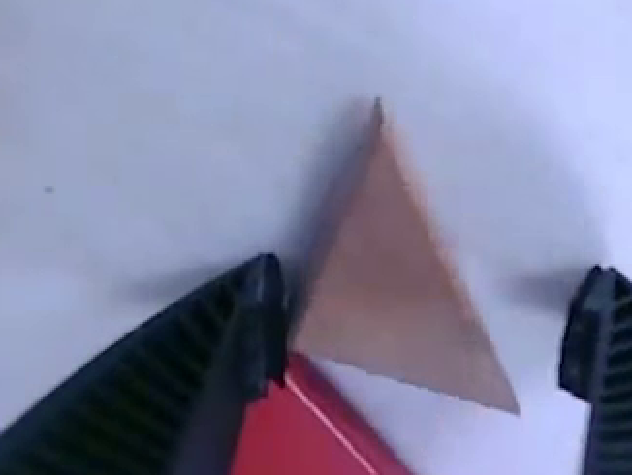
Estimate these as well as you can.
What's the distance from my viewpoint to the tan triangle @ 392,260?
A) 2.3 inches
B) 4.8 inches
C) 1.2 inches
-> B) 4.8 inches
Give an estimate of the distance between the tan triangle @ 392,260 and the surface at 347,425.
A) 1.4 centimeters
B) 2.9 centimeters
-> B) 2.9 centimeters
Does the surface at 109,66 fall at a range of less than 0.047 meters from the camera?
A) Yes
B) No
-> B) No
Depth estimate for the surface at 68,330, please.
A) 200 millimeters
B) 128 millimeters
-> B) 128 millimeters
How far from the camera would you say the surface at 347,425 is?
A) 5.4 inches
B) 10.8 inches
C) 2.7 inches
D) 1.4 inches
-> A) 5.4 inches
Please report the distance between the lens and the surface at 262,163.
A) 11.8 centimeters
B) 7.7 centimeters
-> A) 11.8 centimeters
